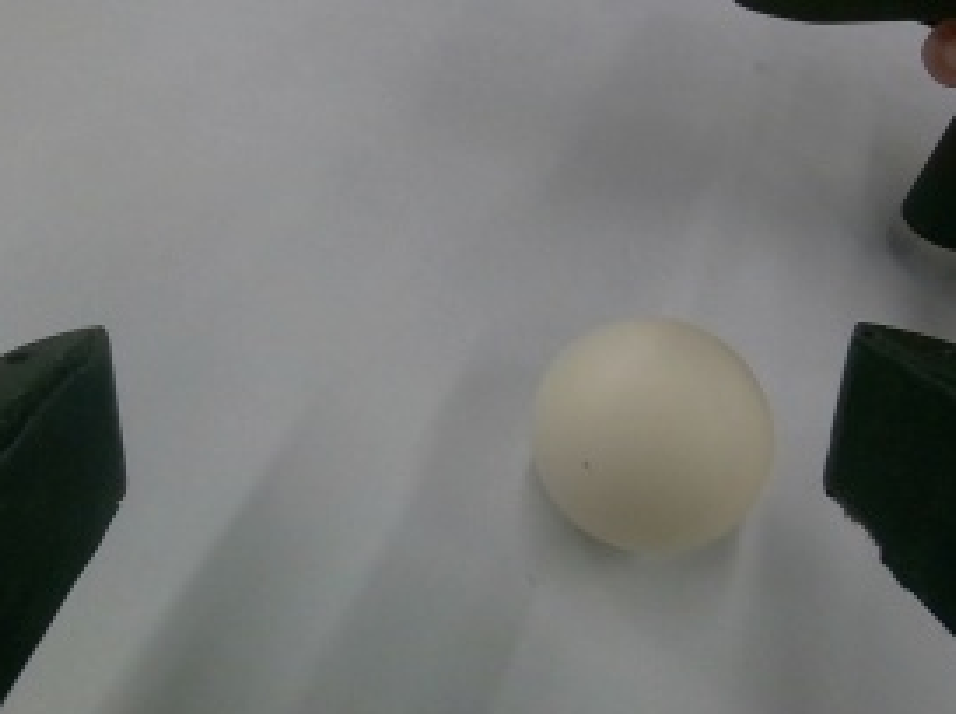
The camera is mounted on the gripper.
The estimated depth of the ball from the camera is 11.8 cm.
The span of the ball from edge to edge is 3.9 cm.
